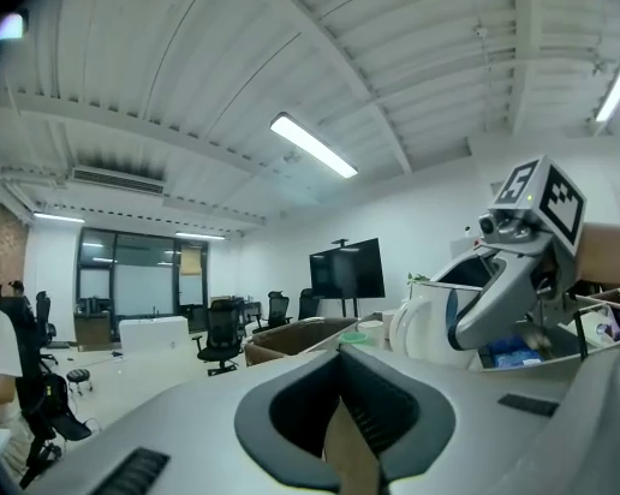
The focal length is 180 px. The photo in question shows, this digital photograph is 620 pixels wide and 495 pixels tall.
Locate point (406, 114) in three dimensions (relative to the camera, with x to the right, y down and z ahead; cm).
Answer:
(99.1, -146.9, 155.7)

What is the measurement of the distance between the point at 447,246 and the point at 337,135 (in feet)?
6.309

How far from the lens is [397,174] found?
7.980 feet

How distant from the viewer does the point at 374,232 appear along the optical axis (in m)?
2.596

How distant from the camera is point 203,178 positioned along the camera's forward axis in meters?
2.669

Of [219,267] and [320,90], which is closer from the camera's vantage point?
[320,90]

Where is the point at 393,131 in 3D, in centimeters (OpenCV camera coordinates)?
(84.8, -125.9, 163.3)

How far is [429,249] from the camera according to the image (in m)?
2.020

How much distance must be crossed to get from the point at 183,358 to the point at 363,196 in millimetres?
4143

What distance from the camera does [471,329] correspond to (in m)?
0.084

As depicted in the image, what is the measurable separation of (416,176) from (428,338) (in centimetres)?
277.0

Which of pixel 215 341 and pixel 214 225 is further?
pixel 214 225

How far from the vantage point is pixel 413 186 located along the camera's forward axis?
2244 millimetres

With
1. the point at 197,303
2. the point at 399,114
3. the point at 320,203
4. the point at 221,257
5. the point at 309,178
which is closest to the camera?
the point at 399,114

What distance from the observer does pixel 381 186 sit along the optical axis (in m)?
2.595

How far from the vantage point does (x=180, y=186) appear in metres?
2.790

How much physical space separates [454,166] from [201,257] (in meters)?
5.829

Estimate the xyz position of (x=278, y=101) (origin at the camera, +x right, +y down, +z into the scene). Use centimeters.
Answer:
(-34.3, -139.1, 149.8)

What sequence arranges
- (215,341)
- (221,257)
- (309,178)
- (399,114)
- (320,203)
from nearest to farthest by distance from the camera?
1. (399,114)
2. (215,341)
3. (309,178)
4. (320,203)
5. (221,257)

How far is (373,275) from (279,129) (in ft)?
5.764

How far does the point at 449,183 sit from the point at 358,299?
2.117m

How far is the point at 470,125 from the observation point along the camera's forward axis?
4.772ft
